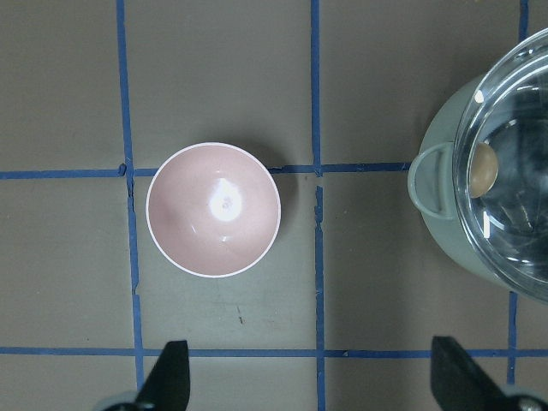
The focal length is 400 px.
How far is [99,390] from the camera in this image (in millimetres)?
531

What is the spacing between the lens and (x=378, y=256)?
0.495 meters

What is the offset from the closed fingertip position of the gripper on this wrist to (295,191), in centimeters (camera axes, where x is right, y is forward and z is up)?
(1.1, 33.4, 7.5)

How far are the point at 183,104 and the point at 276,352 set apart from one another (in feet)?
1.108

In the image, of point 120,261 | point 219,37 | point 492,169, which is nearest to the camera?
point 492,169

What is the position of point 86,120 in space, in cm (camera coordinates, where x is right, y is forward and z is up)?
(-24.3, 50.1, 10.7)

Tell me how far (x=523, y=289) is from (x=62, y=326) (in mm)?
543

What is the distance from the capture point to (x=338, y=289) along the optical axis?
0.502 meters

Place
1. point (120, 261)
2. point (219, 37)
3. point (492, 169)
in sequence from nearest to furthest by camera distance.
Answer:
1. point (492, 169)
2. point (219, 37)
3. point (120, 261)

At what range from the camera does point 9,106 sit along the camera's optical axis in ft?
1.657

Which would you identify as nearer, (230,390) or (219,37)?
(219,37)

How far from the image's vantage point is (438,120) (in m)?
0.423

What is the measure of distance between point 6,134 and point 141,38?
8.52 inches

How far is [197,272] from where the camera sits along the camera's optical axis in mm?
442

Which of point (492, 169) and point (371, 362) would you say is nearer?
point (492, 169)

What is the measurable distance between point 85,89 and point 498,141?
1.625 feet

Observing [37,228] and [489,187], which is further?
[37,228]

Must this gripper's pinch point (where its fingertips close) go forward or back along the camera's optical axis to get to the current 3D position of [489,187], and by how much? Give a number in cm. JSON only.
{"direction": "forward", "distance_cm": 25.1}

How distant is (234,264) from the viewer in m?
0.459

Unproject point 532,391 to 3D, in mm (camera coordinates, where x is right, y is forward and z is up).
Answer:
(321, 497, -236)

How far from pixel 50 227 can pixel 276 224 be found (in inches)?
12.02

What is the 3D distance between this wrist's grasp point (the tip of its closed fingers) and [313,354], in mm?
377

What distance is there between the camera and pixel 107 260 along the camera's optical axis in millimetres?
516

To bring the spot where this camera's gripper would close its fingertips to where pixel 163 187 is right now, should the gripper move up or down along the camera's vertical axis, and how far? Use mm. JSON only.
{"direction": "up", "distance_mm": 78}

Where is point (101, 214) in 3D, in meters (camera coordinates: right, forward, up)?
(-0.227, 0.511, -0.013)

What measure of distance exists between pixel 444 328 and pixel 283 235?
23.4 centimetres

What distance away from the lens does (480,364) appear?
0.500 m
